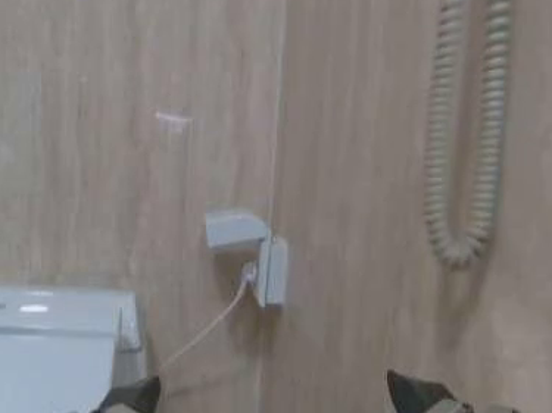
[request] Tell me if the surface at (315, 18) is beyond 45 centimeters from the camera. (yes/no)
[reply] yes
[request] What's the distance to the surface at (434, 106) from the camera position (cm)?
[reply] 36.9 centimeters, roughly.
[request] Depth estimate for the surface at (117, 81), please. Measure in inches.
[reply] It's about 35.1 inches away.
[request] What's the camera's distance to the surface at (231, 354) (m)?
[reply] I'd say 0.946 meters.
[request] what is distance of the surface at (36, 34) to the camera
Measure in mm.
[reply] The surface at (36, 34) sits about 859 millimeters away.
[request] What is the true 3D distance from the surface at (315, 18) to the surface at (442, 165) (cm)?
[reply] That's roughly 47.9 centimeters.
